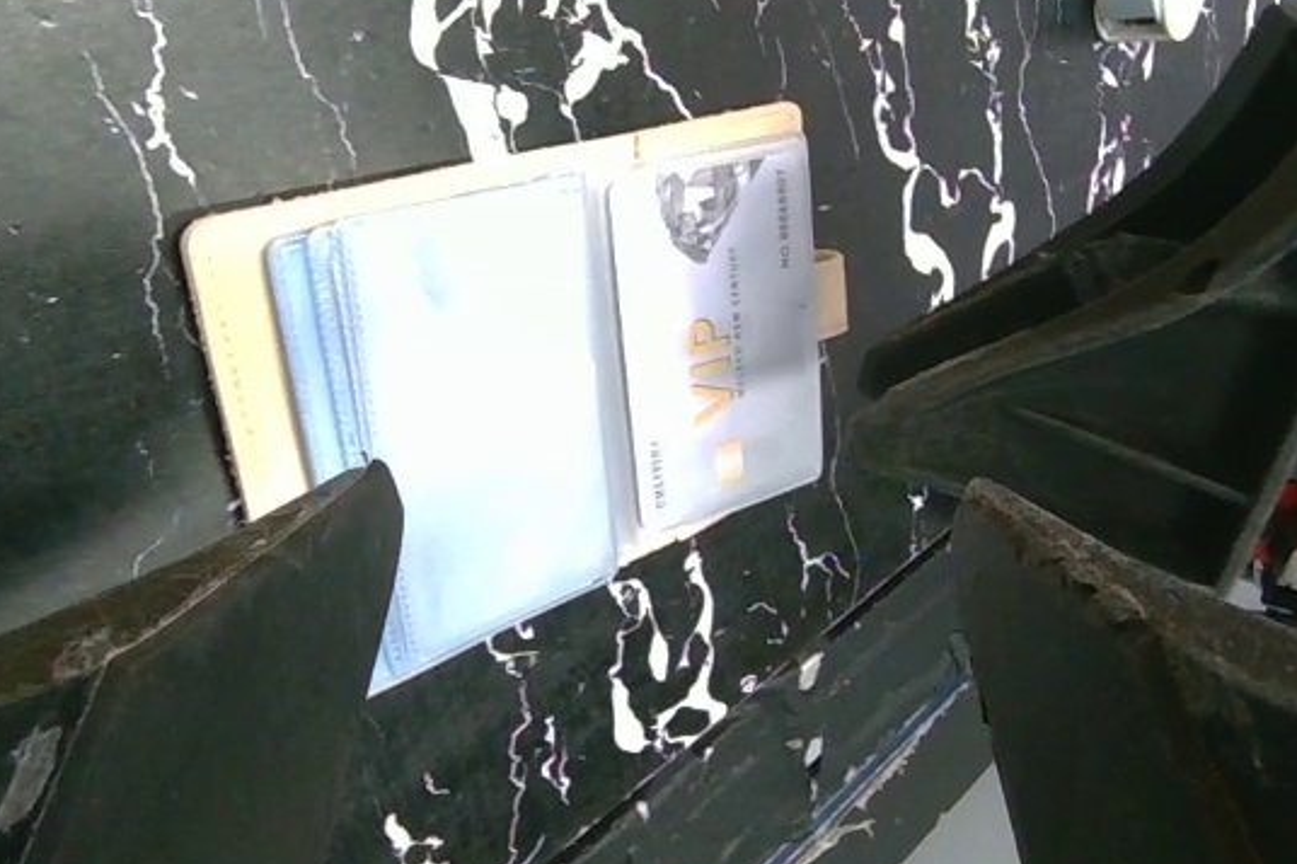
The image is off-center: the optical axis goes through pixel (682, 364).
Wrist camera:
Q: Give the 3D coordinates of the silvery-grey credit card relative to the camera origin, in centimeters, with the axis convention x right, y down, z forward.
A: [0.7, -3.1, 24.9]
